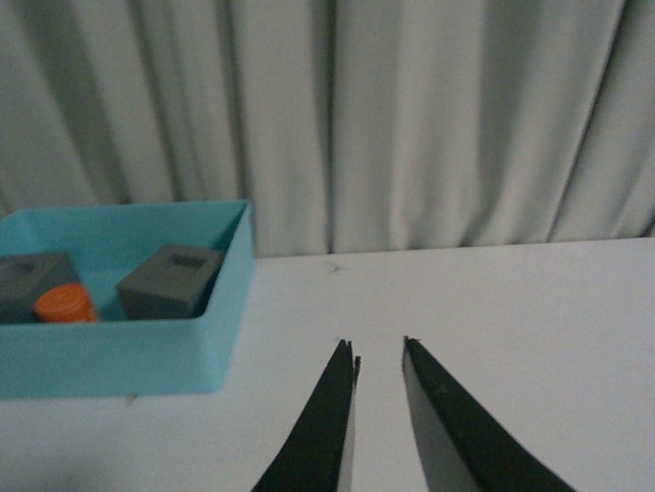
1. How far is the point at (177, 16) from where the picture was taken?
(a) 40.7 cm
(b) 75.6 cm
(a)
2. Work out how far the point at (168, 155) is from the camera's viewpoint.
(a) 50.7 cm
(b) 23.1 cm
(a)
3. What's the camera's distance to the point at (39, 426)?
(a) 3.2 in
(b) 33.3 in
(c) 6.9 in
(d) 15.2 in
(d)
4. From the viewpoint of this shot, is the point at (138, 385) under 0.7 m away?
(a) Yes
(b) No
(a)
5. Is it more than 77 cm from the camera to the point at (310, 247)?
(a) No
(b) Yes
(a)
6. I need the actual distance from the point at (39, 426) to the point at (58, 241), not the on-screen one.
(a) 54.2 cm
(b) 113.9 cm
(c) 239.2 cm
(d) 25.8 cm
(d)
